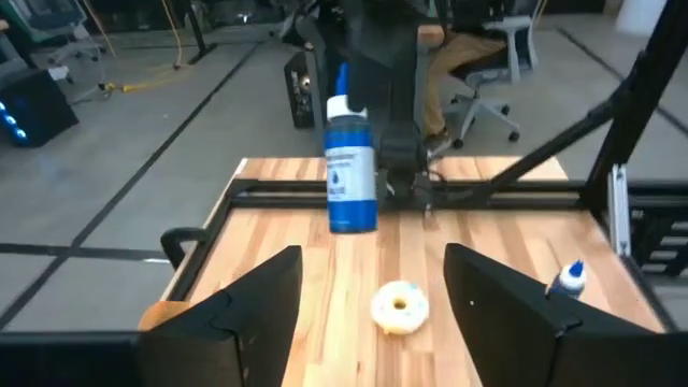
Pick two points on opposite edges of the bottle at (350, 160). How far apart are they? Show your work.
Actual size ≈ 12.0 cm
Edge pixels: (346, 64), (353, 232)
Apparent size = sqrt((353 - 346)^2 + (232 - 64)^2) = 168 px
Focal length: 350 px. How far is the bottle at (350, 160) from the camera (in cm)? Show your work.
Depth = focal length * actual size / apparent size = 350 * 12.0 / 168 = 25.0 cm
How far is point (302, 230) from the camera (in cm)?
69.1
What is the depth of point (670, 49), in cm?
47.2
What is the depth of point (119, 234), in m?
1.99
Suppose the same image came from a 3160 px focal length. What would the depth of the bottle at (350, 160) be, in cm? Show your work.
Depth = focal length * actual size / apparent size = 3160 * 12.0 / 168 = 225.7 cm
